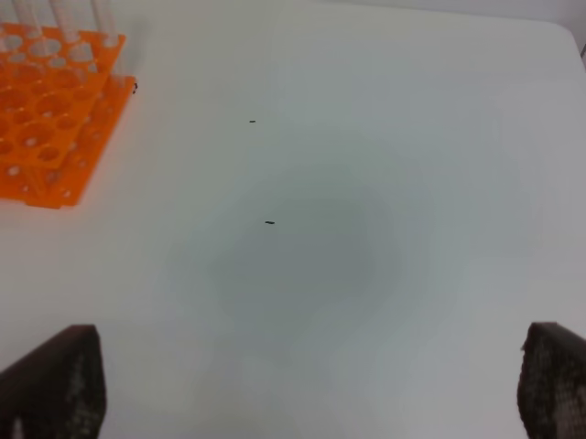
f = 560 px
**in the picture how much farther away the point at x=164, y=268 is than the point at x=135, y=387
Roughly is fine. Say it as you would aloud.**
Six centimetres

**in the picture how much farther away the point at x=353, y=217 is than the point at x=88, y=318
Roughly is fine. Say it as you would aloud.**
Seven centimetres

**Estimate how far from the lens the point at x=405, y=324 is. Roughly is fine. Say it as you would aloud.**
Forty centimetres

